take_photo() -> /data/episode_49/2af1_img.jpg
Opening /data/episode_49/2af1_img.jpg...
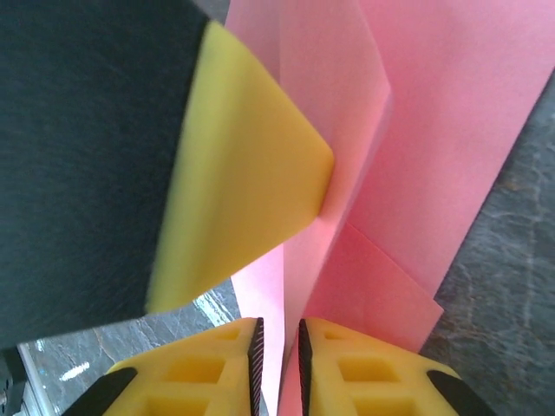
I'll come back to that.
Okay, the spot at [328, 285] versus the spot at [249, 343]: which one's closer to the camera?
The spot at [249, 343].

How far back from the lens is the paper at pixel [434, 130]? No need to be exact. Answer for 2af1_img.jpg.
~77 mm.

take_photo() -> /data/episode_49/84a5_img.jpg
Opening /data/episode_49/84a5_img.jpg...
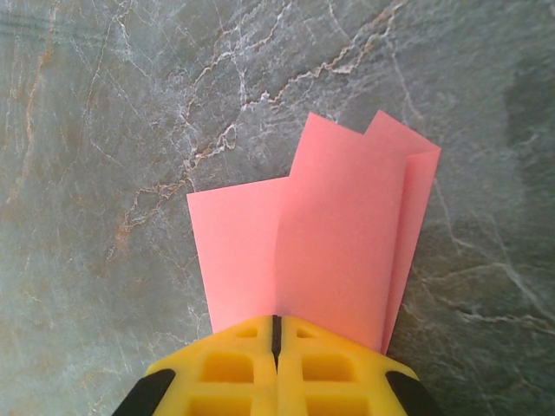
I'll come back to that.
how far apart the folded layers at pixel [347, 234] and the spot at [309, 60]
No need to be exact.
~39 mm.

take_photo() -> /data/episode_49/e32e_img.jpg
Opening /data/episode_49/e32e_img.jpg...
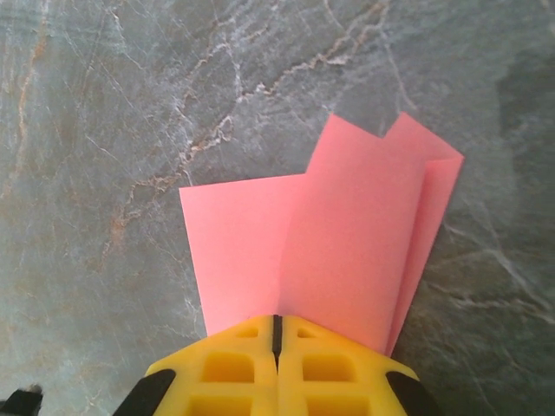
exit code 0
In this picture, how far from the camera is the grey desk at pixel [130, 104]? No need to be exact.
~122 mm.

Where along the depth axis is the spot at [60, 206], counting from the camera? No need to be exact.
~187 mm.

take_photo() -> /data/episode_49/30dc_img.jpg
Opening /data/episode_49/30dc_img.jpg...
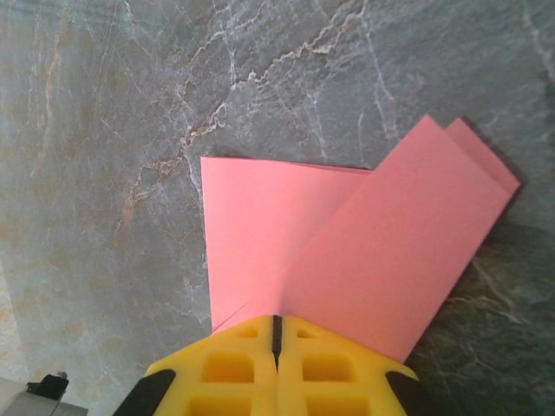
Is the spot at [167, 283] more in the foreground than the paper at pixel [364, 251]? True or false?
False.

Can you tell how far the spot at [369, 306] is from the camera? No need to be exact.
~73 mm.

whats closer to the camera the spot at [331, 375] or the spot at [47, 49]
The spot at [331, 375].

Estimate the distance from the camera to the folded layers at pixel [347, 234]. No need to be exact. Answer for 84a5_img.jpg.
~75 mm.

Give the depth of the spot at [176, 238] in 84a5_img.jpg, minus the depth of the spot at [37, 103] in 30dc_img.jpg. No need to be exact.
-105 mm.

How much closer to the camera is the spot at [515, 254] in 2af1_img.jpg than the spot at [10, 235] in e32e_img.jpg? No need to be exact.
197 mm.

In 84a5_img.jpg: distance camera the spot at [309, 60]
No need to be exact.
~75 mm.

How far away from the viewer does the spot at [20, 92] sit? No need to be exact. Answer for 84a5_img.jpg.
~200 mm.

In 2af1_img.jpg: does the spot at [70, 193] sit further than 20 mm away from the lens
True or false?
True.

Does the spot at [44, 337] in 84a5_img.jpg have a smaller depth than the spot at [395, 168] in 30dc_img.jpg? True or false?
False.

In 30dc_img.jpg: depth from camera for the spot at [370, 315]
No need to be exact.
~73 mm.

